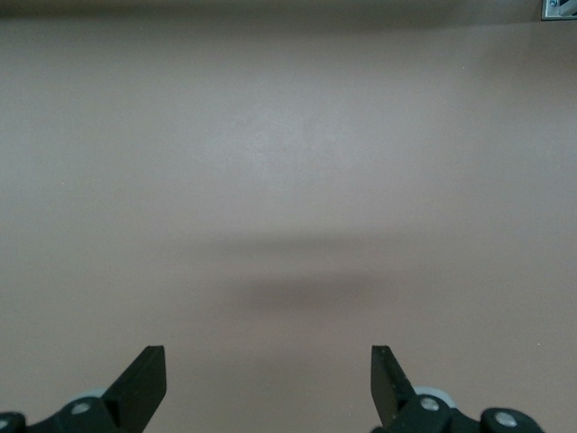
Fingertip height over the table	41 cm.
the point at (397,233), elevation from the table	0 cm.
